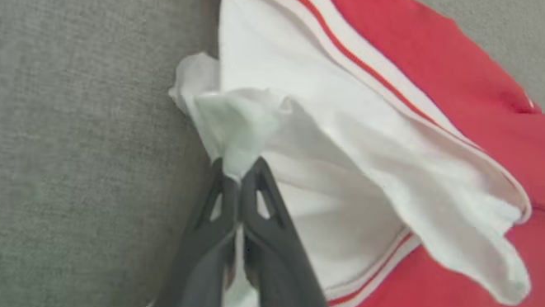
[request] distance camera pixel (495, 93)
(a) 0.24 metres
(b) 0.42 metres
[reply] a
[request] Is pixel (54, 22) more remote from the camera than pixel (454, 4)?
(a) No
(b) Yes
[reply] a
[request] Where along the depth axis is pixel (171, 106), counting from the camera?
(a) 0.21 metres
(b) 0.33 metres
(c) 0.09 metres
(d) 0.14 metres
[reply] d
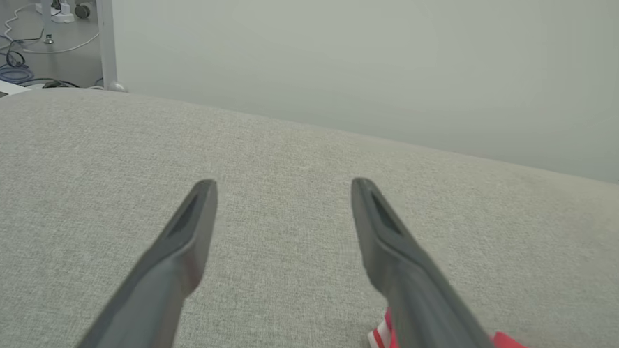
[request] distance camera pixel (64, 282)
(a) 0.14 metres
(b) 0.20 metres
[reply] b
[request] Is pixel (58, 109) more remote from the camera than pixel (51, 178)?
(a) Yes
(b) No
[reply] a
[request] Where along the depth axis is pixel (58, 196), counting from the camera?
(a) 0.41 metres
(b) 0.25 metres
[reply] b
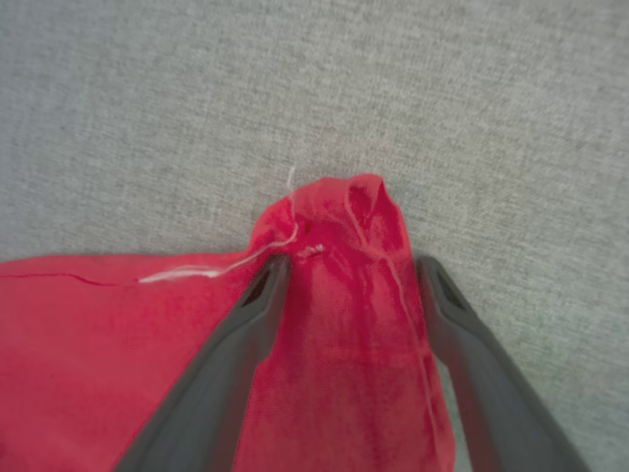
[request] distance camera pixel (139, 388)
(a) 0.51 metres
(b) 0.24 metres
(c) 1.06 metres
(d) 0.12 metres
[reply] d
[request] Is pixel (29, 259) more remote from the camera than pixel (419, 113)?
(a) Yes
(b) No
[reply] a
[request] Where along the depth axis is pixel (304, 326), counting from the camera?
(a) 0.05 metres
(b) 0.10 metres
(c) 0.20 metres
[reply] b
